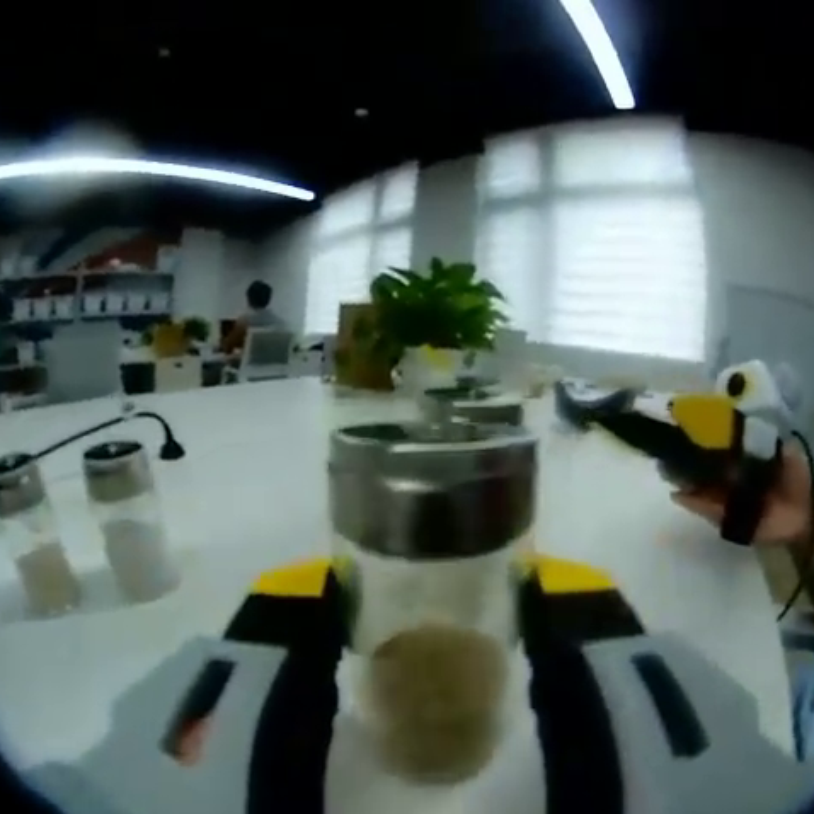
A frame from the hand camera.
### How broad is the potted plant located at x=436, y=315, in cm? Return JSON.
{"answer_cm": 32.5}

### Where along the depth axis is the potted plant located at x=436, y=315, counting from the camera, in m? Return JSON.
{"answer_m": 0.848}

